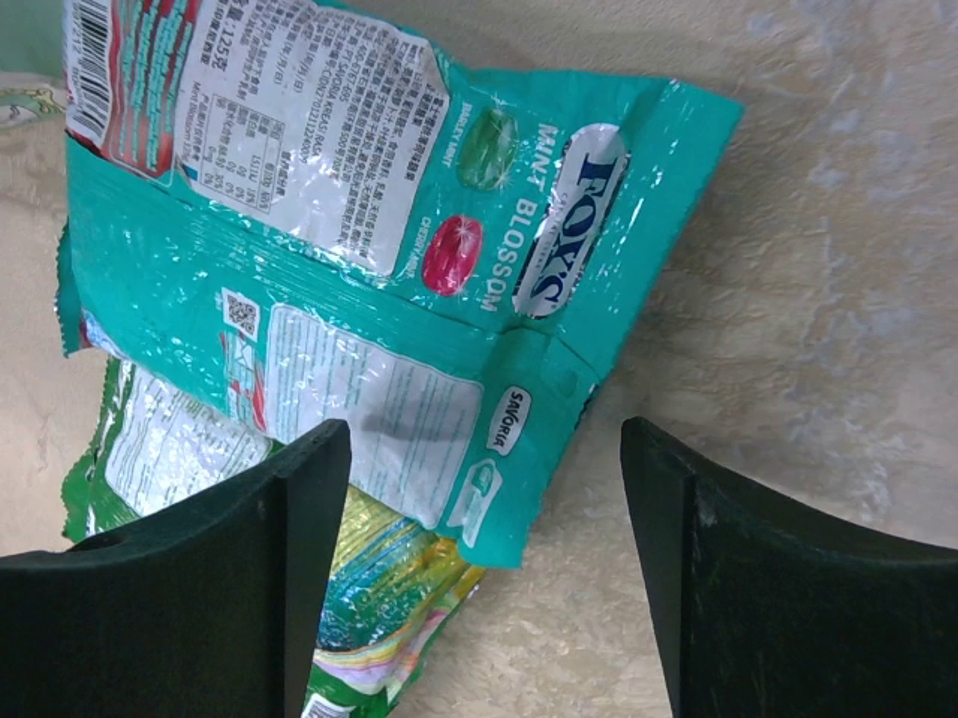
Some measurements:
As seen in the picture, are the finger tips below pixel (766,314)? Yes.
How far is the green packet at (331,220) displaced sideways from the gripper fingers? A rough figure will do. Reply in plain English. Around 3cm left.
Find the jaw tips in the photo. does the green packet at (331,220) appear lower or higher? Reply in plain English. The green packet at (331,220) is higher in the photo.
